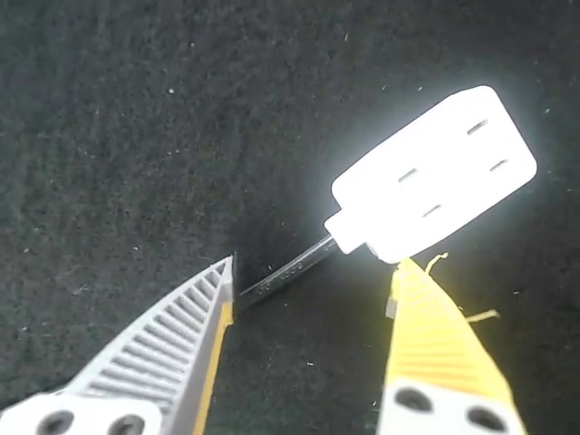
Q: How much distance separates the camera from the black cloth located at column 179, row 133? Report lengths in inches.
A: It's about 4.9 inches away.
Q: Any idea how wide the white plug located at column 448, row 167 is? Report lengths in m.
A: It measures about 0.030 meters.
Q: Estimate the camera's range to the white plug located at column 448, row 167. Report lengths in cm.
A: About 10.6 centimeters.
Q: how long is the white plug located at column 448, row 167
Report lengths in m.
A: Estimated 0.055 meters.
